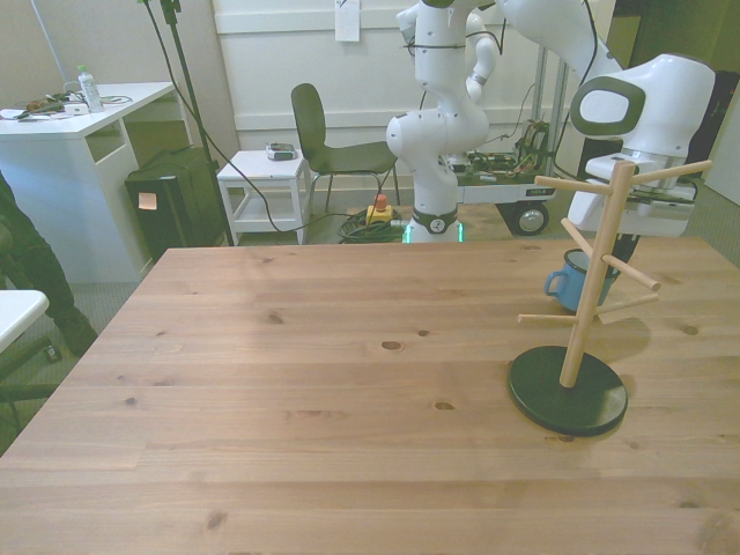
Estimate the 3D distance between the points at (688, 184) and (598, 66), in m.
0.249
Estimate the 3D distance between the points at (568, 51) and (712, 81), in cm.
25.2
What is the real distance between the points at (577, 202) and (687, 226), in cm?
19.4
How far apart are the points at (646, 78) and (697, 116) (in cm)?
8.6
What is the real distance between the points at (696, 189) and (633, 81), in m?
0.208
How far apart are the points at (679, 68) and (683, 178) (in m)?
0.172
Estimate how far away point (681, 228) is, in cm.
71.9
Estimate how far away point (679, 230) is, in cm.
72.0
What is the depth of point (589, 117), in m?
0.683
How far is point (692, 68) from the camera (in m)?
0.600
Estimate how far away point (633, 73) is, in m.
0.651
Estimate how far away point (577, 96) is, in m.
0.695
